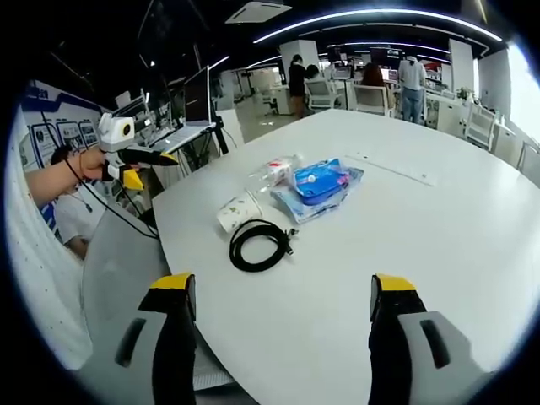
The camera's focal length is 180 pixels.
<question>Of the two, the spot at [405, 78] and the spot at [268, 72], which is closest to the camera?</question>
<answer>the spot at [405, 78]</answer>
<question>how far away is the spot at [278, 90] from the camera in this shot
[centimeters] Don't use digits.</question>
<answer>three hundred eighty-nine centimetres</answer>
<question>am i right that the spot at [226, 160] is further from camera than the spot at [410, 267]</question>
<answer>yes</answer>
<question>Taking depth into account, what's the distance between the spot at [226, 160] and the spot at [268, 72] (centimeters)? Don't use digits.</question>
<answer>five hundred thirteen centimetres</answer>
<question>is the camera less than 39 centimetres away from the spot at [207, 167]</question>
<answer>no</answer>
